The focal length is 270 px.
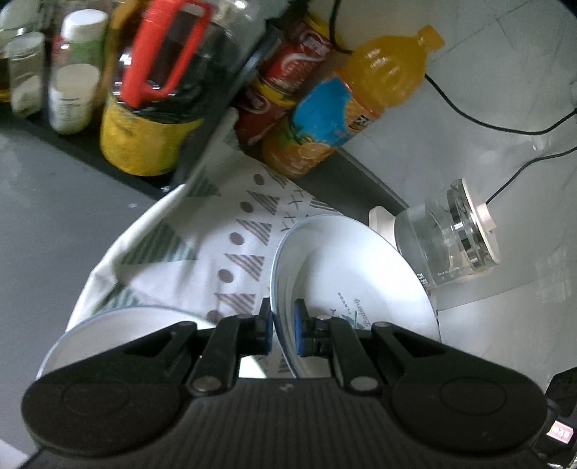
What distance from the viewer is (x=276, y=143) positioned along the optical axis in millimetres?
347

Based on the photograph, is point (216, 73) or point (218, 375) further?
point (216, 73)

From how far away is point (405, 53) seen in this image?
214mm

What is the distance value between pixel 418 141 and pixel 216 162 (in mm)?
320

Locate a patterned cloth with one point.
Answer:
(202, 230)

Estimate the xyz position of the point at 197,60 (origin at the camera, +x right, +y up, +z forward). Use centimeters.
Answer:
(-6.4, 13.1, 15.8)

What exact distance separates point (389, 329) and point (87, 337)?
0.209m

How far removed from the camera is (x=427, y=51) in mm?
211

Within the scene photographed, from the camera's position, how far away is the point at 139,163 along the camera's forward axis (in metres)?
0.214

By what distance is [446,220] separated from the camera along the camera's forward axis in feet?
1.155

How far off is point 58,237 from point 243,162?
0.794 ft

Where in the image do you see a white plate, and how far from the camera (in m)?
(342, 267), 0.203 m

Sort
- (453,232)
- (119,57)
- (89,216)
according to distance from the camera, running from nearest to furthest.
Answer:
(119,57) → (89,216) → (453,232)

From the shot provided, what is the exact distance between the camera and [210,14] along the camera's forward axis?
4.93 inches

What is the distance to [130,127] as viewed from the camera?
7.00 inches

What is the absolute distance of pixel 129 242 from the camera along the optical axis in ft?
0.672

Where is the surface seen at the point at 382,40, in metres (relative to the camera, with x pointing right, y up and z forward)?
(0.104, 0.214, 0.217)

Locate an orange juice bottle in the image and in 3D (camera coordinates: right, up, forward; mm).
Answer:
(361,93), at (83, 160, 258)

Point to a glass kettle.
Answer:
(444, 245)

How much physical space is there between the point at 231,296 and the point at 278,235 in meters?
0.104

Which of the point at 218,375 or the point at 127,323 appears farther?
the point at 127,323
